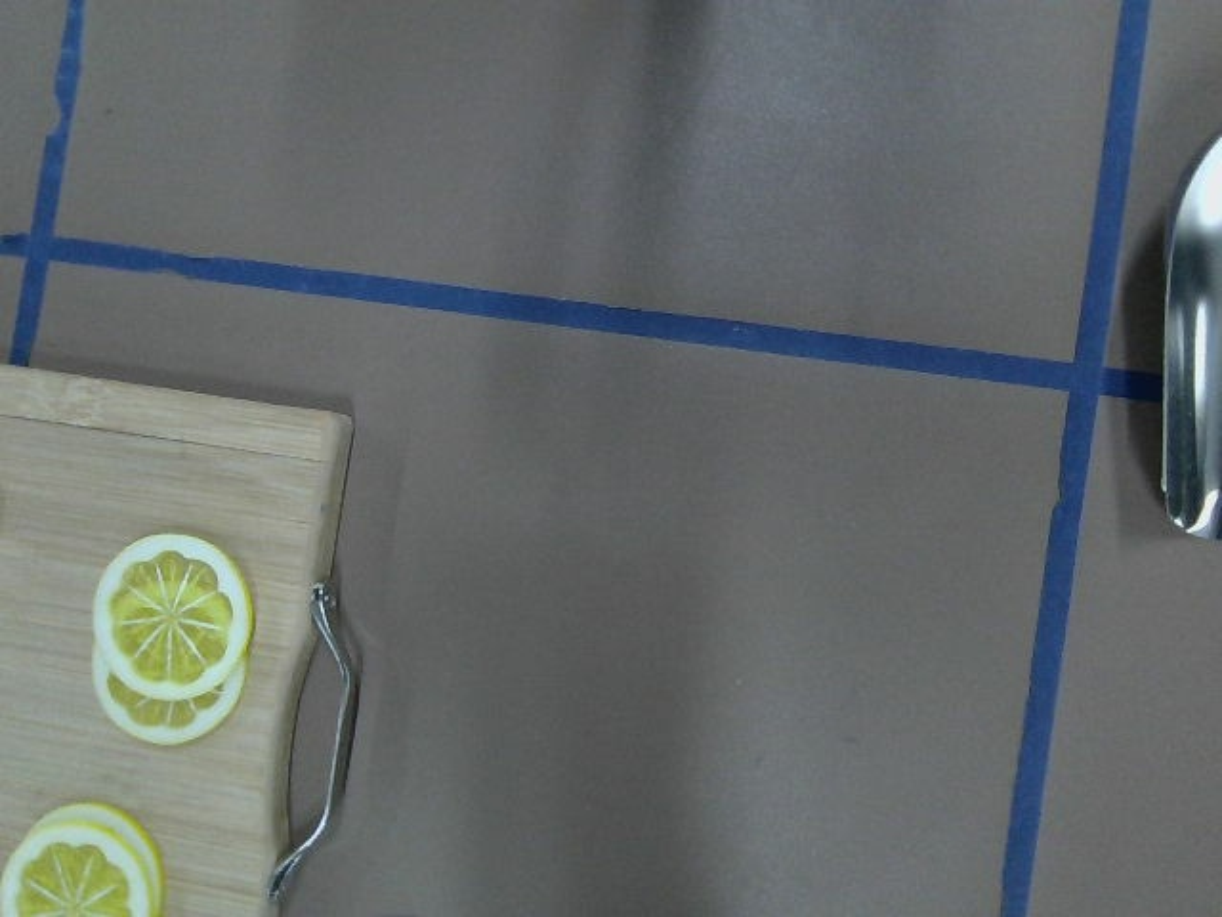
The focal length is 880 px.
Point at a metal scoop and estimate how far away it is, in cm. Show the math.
Pixel: (1194, 228)
Opposite edges: (1191, 169), (1191, 533)
Size in the image = 533 - 169 = 364 px
Real size ≈ 12.0 cm
Distance = focal length · real size / size in the image = 880 · 12.0 / 364 = 29.0 cm
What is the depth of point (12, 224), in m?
0.352
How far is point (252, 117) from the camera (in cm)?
34.3
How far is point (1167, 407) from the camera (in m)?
0.292
